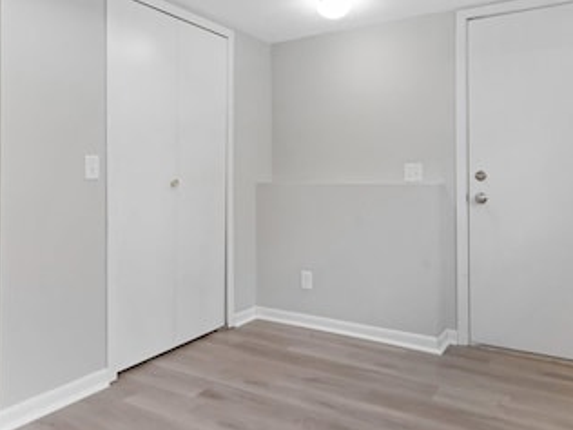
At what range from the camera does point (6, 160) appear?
6.72ft

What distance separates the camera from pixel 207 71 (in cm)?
316

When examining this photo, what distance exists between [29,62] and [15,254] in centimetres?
83

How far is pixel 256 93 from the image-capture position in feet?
11.9

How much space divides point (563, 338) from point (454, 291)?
63cm

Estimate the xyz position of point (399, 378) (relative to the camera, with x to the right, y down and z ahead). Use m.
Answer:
(0.60, 0.84, 2.64)

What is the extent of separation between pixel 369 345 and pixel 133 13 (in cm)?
240

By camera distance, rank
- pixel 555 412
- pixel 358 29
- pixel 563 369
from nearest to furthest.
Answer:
pixel 555 412, pixel 563 369, pixel 358 29

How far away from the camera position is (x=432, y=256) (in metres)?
3.01

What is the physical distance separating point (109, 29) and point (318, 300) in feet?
7.11

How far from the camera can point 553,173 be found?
107 inches

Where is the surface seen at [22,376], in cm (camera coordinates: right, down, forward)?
(-112, 68, 220)

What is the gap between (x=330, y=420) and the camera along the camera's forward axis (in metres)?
2.22

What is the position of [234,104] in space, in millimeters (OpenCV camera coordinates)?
(-362, -801, 3418)

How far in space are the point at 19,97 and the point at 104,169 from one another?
0.54 metres

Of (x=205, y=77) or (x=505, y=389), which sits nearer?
(x=505, y=389)

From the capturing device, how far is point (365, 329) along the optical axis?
327 centimetres

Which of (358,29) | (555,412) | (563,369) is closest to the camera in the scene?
(555,412)

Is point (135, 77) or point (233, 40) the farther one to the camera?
point (233, 40)

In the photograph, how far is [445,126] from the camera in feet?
9.95

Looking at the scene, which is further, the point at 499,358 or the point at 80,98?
the point at 499,358

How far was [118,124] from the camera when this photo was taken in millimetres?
2544

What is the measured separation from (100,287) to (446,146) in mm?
2176
